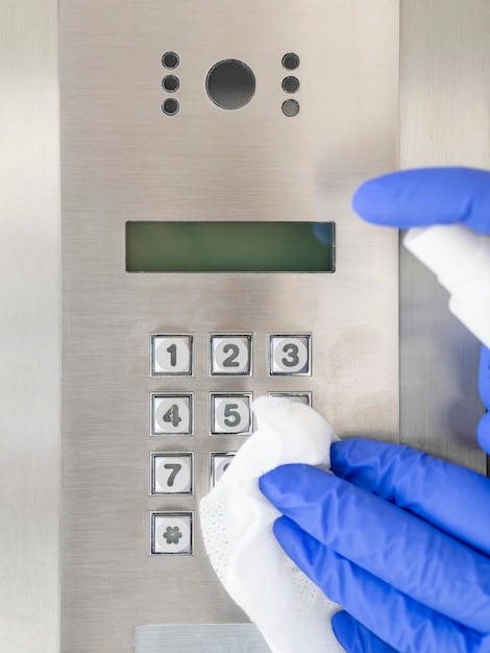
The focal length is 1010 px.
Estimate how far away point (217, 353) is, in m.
0.32
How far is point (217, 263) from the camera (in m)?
0.32
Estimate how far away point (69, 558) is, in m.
0.32
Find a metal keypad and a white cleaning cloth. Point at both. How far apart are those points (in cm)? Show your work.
Metal keypad: pixel (220, 415), depth ≈ 31.9 cm
White cleaning cloth: pixel (254, 535), depth ≈ 30.8 cm
Offset across the image ≈ 3.7 cm
Depth offset = 31.9 − 30.8 = 1.1 cm
Distance = √(offset across the image² + depth offset²) = √(3.7² + 1.1²) = 3.9 cm
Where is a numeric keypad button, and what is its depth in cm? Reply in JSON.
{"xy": [171, 414], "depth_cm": 31.9}
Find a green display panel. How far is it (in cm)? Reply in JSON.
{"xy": [230, 245], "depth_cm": 32.0}
